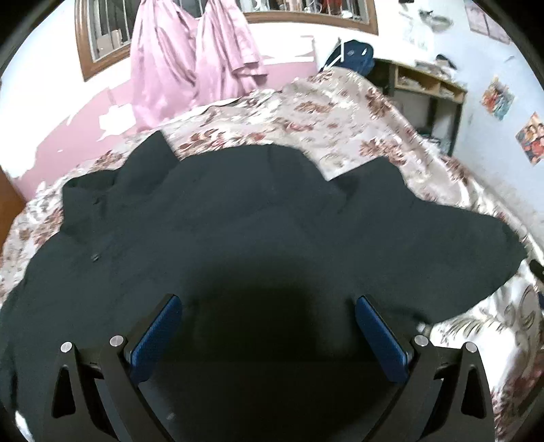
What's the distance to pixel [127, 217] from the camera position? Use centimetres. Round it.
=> 21 centimeters
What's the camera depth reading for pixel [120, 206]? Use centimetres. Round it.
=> 23 centimeters
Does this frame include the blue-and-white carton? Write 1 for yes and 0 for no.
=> 0
